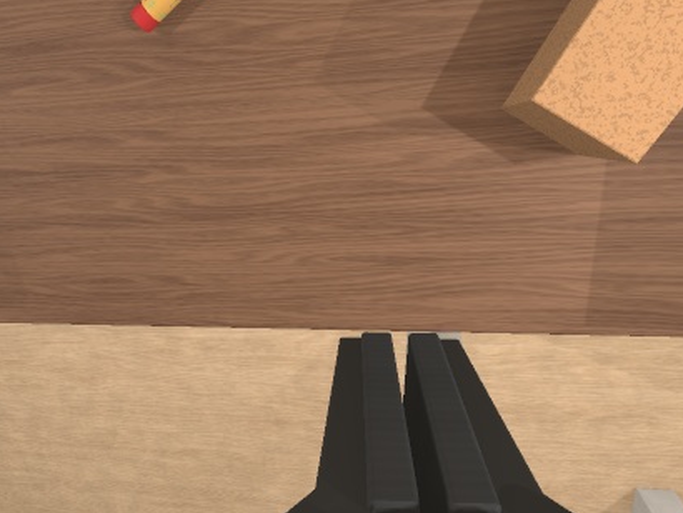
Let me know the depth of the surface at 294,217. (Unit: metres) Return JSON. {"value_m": 0.354}
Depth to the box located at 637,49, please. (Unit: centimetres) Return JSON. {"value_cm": 21.0}
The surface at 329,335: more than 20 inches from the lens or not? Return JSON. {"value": true}
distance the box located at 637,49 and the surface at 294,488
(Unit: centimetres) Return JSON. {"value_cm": 140.8}
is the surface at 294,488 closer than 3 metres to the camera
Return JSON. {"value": true}
